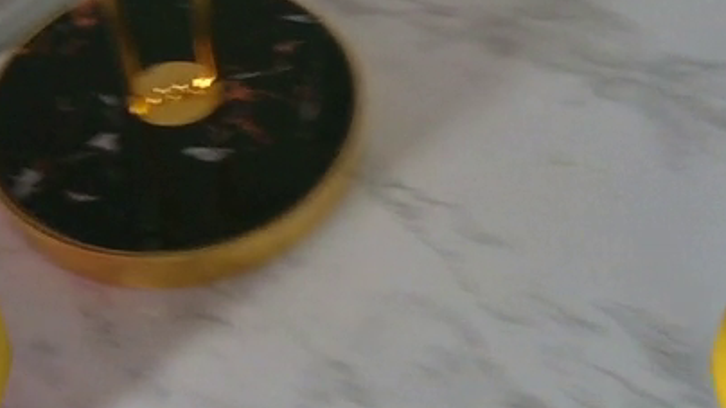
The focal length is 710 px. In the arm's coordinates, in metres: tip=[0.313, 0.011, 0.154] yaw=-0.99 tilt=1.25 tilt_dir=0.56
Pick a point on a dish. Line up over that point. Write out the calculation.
Dish: at (67, 155)
Going straight down, the gripper lands: below the image
Error right in the image ~ -0.102 m
Error up in the image ~ 0.122 m
Image right, in the arm's axes = (cos(yaw), sin(yaw)) = (cos(-0.99), sin(-0.99)) = (0.549, -0.836)
Image up, in the arm's axes = (-sin(yaw), cos(yaw)) = (0.836, 0.549)
Move = error right * image right + error up * image up = -0.102 * (0.549, -0.836) + 0.122 * (0.836, 0.549) = (0.046, 0.152) m
Target = tip + move = (0.313, 0.011) + (0.046, 0.152) = (0.359, 0.163) m
Length of the move = sqrt(0.046**2 + 0.152**2) = 0.159 m
Lined up to begin with (within 0.02 m)? 0.159 >= 0.02, so no
